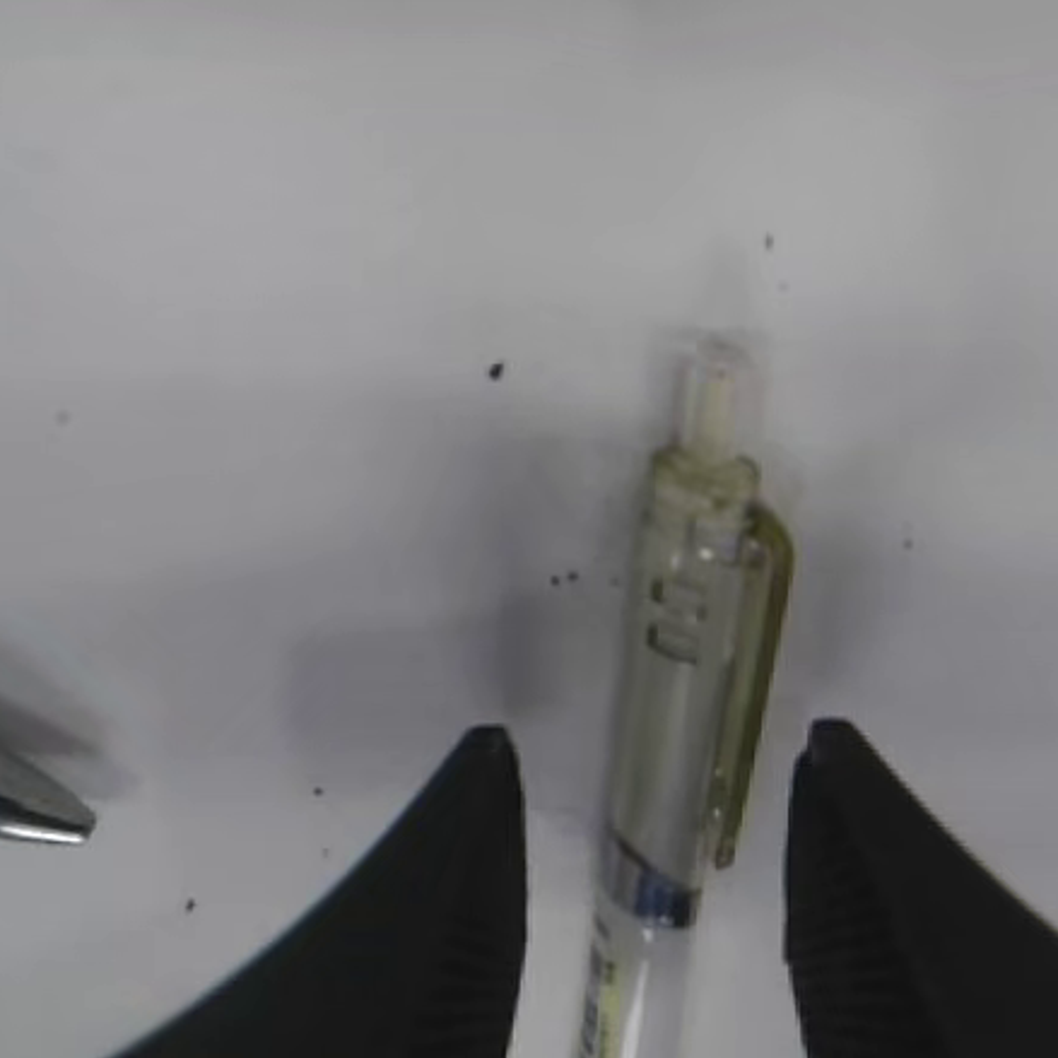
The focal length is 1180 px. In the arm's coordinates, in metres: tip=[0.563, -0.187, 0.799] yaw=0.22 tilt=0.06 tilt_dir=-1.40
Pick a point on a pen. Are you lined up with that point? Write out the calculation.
Pen: pixel (688, 632)
Going straight down, the gripper lands at: (650, 745)
Gap right in the picture ≈ 0.004 m
Gap up in the picture ≈ 0.013 m
Picture right, in the arm's axes = (cos(yaw), sin(yaw)) = (cos(0.22), sin(0.22)) = (0.976, 0.218)
Picture up, in the arm's axes = (-sin(yaw), cos(yaw)) = (-0.218, 0.976)
Move = gap right × picture right + gap up × picture up = 0.004 × (0.976, 0.218) + 0.013 × (-0.218, 0.976) = (0.001, 0.014) m
Goal = tip + move = (0.563, -0.187) + (0.001, 0.014) = (0.564, -0.173) m
Length of the move = √(0.001² + 0.014²) = 0.014 m
Lined up (within 0.02 m)? 0.014 < 0.02, so yes
